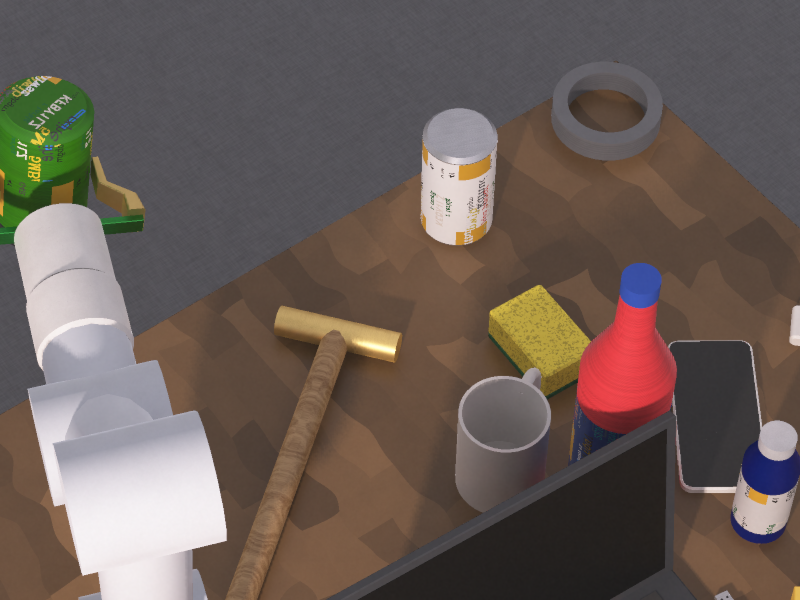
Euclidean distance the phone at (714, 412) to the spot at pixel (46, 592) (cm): 59
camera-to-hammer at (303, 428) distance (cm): 202
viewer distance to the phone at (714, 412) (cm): 205
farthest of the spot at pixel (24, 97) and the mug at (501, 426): mug at (501, 426)
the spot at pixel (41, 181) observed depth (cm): 172
